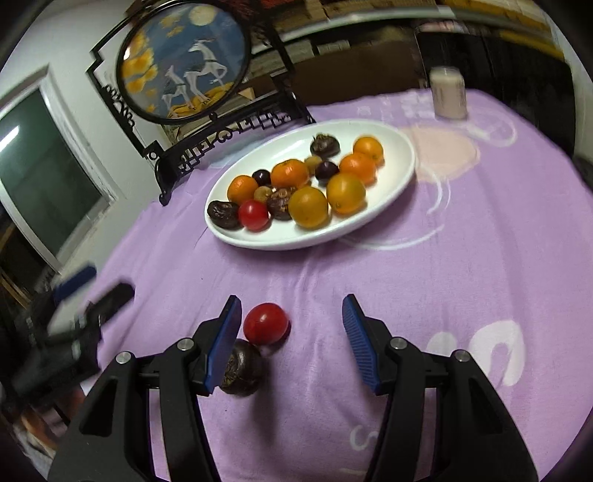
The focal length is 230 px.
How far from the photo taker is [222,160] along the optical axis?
506 mm

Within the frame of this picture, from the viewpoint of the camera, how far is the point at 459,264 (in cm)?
13.7

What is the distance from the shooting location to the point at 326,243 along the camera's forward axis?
203 millimetres

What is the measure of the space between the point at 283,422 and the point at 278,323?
6.9 cm

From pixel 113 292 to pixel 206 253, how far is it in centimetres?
14.6

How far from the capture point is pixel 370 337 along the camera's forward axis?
82 mm

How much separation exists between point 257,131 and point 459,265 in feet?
1.582

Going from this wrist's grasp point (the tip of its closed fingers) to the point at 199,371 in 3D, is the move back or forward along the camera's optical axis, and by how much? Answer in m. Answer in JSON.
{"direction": "back", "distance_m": 0.065}

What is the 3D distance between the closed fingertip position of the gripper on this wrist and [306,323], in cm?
3.7

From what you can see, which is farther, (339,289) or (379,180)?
(379,180)

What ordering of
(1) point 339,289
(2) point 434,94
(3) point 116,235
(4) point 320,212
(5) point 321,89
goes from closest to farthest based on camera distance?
(1) point 339,289, (4) point 320,212, (2) point 434,94, (5) point 321,89, (3) point 116,235

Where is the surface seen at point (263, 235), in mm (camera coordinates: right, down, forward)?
(-30, -7, 230)

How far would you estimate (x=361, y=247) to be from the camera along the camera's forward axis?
0.187m

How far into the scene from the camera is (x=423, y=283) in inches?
5.61

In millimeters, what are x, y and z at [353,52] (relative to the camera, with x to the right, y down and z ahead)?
(272, -863, 743)

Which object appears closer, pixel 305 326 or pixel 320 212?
pixel 305 326

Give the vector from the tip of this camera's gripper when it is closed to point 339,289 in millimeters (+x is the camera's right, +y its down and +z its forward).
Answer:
(33, -1, 38)

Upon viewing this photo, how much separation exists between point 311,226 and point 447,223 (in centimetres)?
12.3

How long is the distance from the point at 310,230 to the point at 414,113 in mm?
339

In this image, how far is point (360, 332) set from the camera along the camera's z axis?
0.089 m

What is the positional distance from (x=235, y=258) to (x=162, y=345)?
0.404 feet

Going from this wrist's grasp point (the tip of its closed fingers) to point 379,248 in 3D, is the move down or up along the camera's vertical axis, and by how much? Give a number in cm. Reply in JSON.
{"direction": "up", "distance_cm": 3.2}

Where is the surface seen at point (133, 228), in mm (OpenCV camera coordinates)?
(-387, -33, 454)

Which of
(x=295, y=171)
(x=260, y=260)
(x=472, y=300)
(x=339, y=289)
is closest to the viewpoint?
(x=472, y=300)

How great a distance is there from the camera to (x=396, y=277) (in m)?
0.155

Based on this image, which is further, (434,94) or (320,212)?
(434,94)

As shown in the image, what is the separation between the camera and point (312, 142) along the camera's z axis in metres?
0.298
